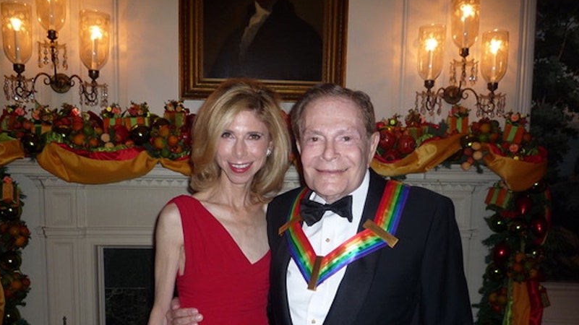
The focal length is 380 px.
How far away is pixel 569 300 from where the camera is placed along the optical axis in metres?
3.83

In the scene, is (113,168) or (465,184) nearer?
(113,168)

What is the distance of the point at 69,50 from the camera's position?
3309mm

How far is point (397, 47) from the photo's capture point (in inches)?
139

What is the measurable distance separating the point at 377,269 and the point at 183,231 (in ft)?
2.92

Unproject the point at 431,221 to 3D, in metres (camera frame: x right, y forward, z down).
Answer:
(0.50, 1.34, 0.21)

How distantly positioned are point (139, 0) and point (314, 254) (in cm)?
301

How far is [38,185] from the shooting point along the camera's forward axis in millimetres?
3296

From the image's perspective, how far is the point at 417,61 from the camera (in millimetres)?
3391

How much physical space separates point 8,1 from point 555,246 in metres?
5.28

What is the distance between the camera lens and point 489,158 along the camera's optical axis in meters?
3.06

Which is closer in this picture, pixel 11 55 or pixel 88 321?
pixel 11 55

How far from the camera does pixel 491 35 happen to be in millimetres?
3204

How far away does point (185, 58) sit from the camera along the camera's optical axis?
11.1ft

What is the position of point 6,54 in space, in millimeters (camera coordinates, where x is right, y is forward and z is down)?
(-2203, 2900, -842)

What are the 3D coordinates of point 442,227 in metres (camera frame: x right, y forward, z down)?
(0.53, 1.33, 0.23)

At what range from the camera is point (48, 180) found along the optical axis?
324cm

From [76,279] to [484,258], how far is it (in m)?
3.79

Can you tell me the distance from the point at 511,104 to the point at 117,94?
3638mm

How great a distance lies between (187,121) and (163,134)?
22 cm
